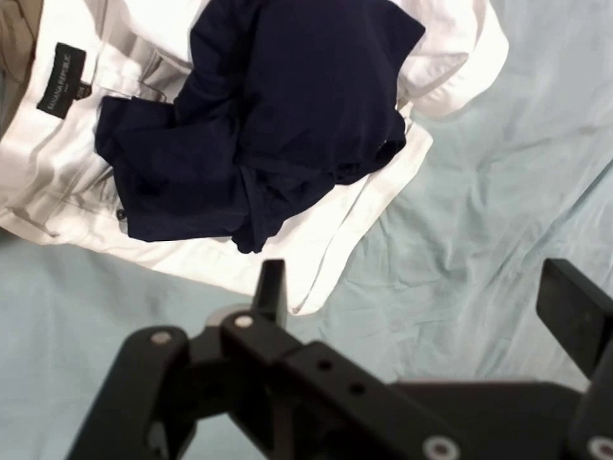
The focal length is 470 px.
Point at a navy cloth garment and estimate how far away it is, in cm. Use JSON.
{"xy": [281, 126], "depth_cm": 32.8}
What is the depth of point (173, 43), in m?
0.300
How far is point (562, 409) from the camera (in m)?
0.089
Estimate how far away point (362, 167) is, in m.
0.395
